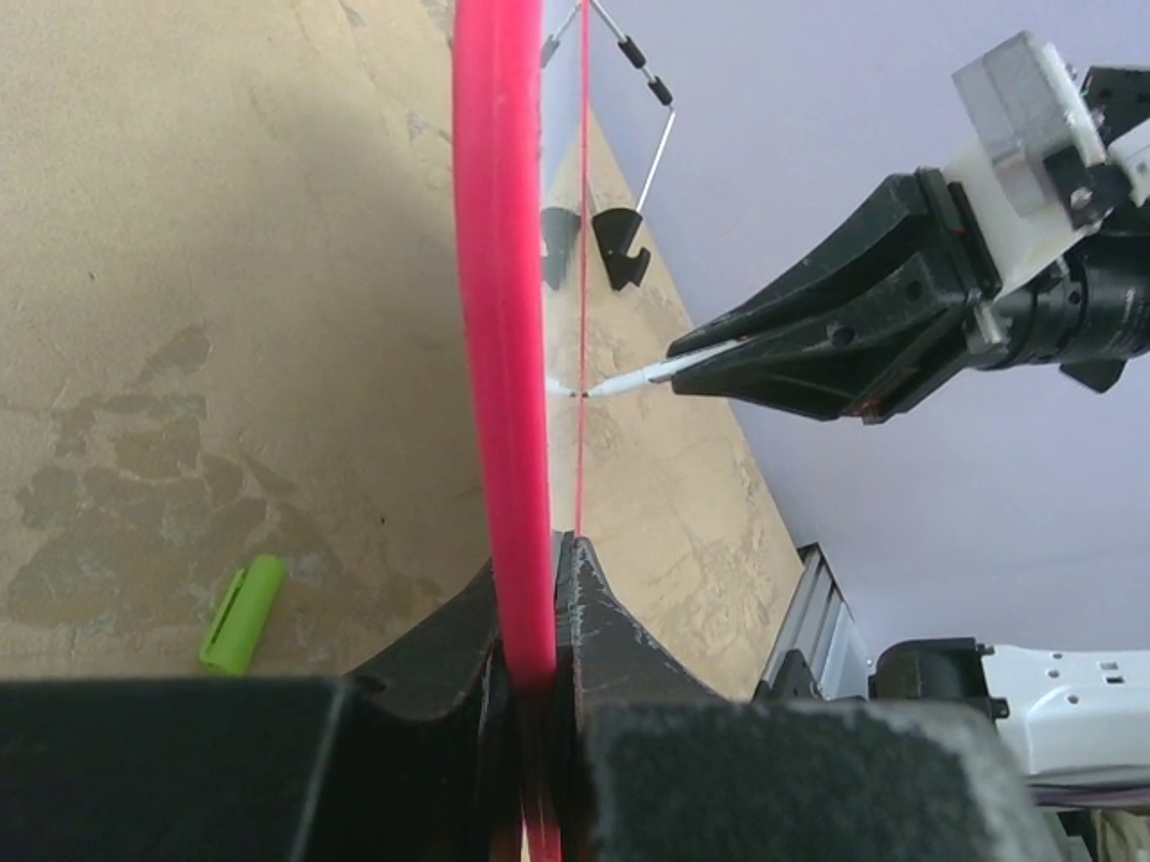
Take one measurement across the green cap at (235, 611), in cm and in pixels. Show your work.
True span: about 1.5 cm
Endpoints: (219, 604), (264, 623)
Span in pixels = sqrt((264 - 219)^2 + (623 - 604)^2) = 49 px
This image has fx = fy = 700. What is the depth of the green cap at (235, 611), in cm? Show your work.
Distance = focal length * true span / span in pixels = 700 * 1.5 / 49 = 21.4 cm
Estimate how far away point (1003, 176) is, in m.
0.215
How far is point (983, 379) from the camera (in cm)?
65.6
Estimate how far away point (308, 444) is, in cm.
27.9
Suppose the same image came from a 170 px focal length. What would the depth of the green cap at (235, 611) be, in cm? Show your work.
Distance = focal length * true span / span in pixels = 170 * 1.5 / 49 = 5.2 cm
